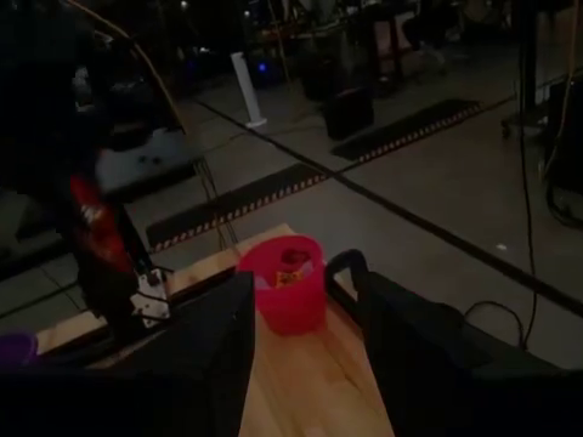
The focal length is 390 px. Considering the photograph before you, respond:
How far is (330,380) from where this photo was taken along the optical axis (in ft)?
1.849

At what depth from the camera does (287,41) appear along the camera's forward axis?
5.017m

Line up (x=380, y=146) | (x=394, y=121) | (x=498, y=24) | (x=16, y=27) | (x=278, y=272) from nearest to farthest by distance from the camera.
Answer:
1. (x=16, y=27)
2. (x=278, y=272)
3. (x=380, y=146)
4. (x=394, y=121)
5. (x=498, y=24)

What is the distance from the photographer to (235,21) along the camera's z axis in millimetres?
4840

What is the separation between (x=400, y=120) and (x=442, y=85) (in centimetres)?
101.4

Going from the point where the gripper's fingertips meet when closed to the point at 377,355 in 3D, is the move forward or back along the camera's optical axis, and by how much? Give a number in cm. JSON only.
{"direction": "back", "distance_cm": 1.8}

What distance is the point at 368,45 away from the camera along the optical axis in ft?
15.075

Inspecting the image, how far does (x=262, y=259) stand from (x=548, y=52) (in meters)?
3.207

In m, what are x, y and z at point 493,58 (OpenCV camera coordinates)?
(2.405, -1.903, 4.818)

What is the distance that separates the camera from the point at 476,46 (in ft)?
17.621

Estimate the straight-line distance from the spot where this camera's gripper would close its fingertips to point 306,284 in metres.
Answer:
0.501

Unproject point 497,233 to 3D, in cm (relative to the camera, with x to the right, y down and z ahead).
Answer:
(106.2, 7.9, 209.1)

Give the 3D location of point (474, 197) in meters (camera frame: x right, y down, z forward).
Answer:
(1.102, -0.128, 2.441)

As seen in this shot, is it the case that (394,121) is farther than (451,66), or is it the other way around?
(451,66)

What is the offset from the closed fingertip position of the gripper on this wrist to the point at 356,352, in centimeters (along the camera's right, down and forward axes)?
(9.1, 18.1, 48.6)

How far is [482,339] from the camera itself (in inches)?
2.76

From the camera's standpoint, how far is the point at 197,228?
2.973 m

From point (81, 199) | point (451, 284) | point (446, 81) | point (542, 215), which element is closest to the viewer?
point (81, 199)

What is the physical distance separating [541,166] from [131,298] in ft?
8.548

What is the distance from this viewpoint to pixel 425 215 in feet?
7.883

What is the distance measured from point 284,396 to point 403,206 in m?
2.138

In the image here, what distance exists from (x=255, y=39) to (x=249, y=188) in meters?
2.562

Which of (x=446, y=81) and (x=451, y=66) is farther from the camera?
(x=451, y=66)

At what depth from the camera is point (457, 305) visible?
1.734 m

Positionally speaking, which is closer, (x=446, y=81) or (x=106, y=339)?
(x=106, y=339)

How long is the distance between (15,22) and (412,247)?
83.58 inches

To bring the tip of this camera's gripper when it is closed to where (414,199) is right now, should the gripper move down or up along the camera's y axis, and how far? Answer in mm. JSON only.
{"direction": "up", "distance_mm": 140}
